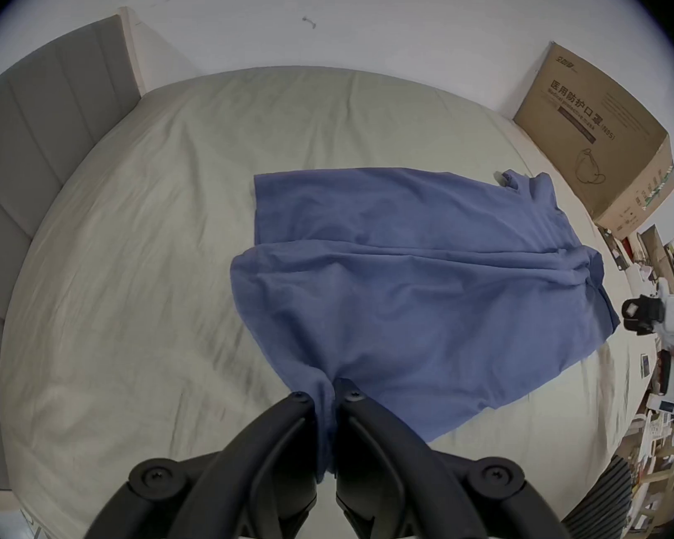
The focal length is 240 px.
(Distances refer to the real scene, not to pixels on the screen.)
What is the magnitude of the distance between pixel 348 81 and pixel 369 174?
478mm

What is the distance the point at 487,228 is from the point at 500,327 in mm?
139

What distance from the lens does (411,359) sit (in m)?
0.181

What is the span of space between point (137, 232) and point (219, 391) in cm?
21.2

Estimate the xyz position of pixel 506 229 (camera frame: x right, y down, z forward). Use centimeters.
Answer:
(24.4, -6.1, 28.3)

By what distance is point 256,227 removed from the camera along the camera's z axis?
0.234m

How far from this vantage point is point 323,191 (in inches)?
10.28

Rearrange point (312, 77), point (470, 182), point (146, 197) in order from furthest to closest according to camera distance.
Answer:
point (312, 77) → point (470, 182) → point (146, 197)

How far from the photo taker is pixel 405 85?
0.598 meters

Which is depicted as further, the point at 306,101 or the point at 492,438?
the point at 306,101

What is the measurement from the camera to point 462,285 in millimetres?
224

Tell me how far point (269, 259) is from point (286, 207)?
7.1 cm

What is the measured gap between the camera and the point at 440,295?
0.714ft

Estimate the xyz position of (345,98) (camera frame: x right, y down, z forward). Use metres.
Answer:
(0.023, -0.385, 0.447)

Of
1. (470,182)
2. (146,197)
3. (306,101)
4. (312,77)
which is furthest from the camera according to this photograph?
(312,77)

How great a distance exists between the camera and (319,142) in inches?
12.99

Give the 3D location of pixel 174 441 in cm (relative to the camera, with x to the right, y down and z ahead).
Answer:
(-13.1, 13.9, 12.6)

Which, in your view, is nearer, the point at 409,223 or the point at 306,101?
the point at 409,223

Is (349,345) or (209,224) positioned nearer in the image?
(349,345)

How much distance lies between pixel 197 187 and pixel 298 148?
0.495ft

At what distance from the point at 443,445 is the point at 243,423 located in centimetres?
17.3

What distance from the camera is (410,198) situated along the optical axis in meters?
0.274

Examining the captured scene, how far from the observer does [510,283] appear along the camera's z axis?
230mm
